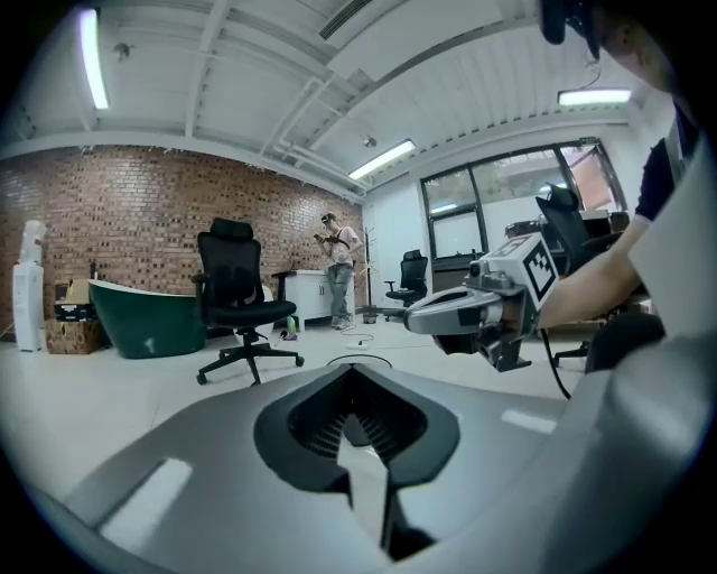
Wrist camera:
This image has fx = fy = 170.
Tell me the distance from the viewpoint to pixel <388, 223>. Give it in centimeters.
Approx. 329 centimeters.
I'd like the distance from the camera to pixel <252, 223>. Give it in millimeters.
Approx. 2068 millimeters.
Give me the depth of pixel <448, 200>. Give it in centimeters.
Approx. 267 centimeters.
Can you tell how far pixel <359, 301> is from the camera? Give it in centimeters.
Approx. 337 centimeters.
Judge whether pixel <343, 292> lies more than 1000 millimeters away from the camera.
Yes.
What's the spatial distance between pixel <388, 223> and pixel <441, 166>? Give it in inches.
Approx. 61 inches.
